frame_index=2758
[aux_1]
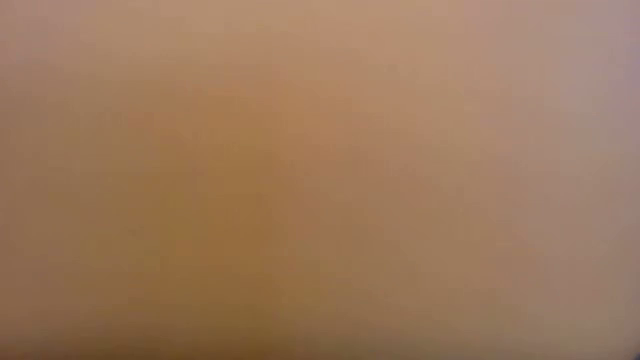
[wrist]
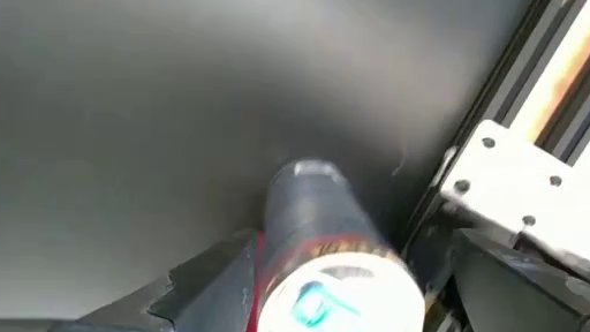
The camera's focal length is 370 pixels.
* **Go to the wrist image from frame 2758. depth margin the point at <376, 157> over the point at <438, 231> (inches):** 1.3
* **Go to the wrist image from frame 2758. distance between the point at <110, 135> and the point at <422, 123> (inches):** 7.5
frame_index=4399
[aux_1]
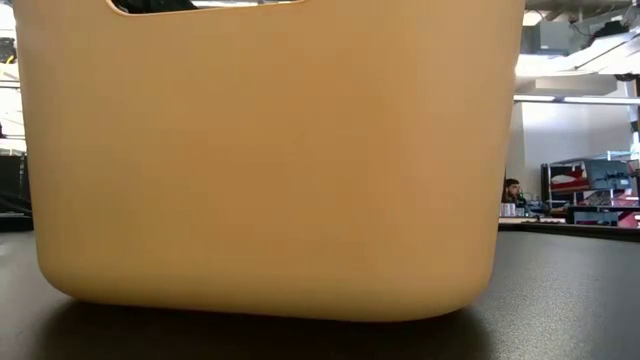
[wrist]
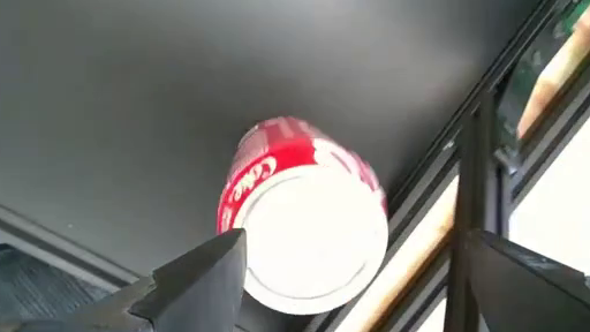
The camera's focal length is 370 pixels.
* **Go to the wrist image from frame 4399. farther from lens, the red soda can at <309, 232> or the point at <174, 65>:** point at <174, 65>
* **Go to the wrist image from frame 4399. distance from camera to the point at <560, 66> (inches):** 9.8
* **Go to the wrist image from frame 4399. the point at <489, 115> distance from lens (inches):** 8.7
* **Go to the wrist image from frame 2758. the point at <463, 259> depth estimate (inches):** 3.7
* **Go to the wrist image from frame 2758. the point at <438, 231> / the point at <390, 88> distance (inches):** 3.6
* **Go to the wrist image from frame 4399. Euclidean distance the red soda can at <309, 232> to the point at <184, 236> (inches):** 6.0
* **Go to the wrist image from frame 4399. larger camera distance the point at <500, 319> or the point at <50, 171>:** point at <50, 171>
